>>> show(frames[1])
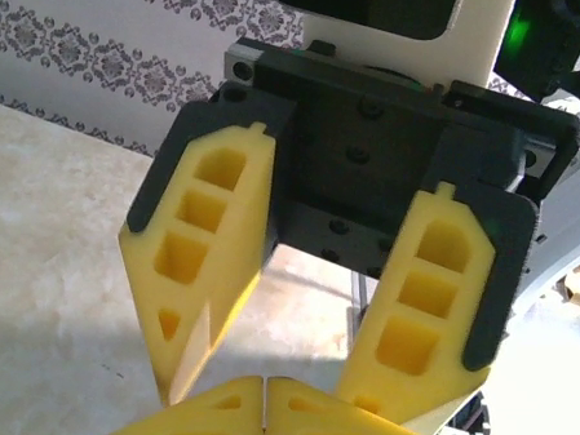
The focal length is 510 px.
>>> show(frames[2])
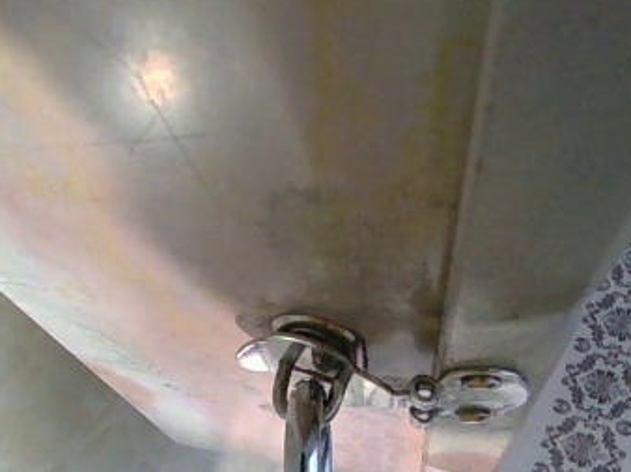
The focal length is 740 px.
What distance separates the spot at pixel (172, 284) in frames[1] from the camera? Around 10.9 centimetres.
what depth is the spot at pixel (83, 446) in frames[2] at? Around 22.1 centimetres.
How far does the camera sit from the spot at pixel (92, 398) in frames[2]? Around 21.8 centimetres.
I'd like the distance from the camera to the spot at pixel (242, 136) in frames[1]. Around 12.4 centimetres.
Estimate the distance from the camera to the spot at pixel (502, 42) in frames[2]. Around 5.0 centimetres.
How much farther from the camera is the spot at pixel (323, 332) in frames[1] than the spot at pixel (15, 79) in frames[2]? 47.3 centimetres.
